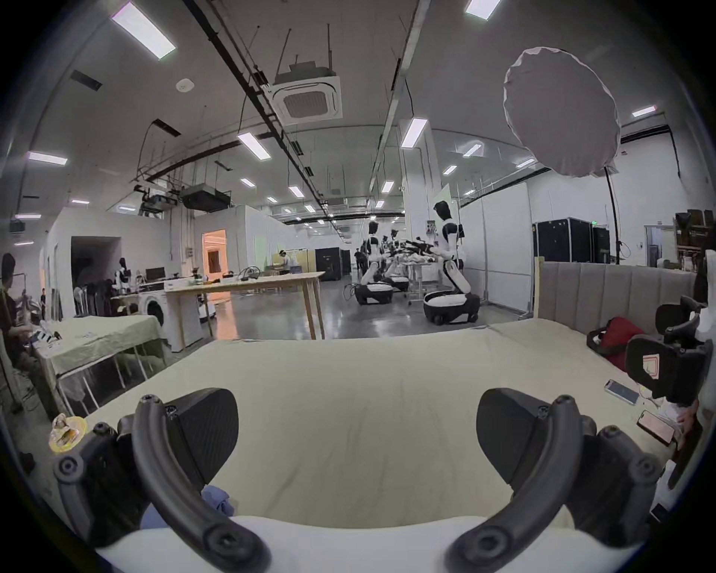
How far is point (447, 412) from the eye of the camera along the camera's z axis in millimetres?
454

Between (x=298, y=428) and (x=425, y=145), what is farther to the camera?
(x=425, y=145)

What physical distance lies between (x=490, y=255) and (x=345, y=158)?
661.3 centimetres

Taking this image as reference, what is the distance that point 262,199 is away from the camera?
832.2 cm

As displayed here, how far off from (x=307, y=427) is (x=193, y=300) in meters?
2.663

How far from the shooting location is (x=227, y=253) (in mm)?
6488

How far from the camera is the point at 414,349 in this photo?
0.883 meters

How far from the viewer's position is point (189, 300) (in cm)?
210.2

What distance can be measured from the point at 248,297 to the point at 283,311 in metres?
2.922

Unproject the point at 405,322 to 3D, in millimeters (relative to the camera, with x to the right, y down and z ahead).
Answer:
(639, 484, 2812)

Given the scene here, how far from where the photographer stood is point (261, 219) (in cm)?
748.4

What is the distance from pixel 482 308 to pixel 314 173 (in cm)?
828.3

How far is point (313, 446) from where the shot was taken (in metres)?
0.378

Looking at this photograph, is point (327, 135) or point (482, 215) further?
point (327, 135)

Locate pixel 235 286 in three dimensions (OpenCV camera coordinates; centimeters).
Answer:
(-116.3, -0.9, 179.8)

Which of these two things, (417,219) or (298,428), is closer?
(298,428)

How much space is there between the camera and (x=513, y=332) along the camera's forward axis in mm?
879
